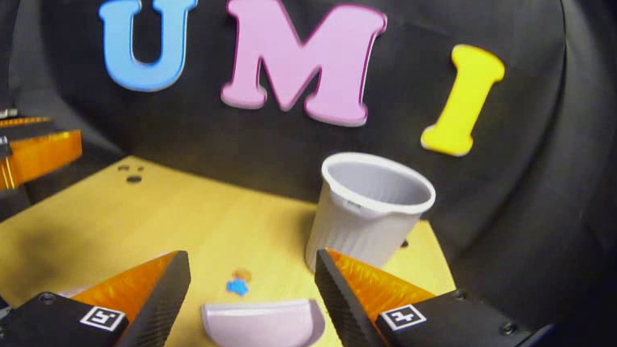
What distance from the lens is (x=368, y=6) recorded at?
1.189ft

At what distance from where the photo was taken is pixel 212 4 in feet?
1.18

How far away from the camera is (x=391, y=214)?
35.3 centimetres

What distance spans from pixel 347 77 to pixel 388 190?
260mm

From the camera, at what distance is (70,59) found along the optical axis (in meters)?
0.38

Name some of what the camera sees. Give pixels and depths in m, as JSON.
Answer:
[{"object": "desk", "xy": [155, 225], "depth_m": 0.519}, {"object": "dustpan", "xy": [263, 329], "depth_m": 0.360}]

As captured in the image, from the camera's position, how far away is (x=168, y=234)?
51.1 cm

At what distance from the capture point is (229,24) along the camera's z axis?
1.285 ft

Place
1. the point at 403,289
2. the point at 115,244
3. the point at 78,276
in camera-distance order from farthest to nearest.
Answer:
the point at 115,244 > the point at 78,276 > the point at 403,289

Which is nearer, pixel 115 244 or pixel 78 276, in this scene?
pixel 78 276

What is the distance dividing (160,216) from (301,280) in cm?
37.6

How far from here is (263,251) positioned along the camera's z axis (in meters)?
0.56

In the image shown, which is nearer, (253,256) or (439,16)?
(439,16)

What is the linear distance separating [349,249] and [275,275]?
0.19 metres

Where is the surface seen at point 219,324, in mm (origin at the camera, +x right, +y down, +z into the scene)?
(-128, 295, 348)

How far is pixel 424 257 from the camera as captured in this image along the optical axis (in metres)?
0.61

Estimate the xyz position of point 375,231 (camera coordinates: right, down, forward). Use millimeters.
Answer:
(104, 100, 377)

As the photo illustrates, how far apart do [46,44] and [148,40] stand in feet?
1.23
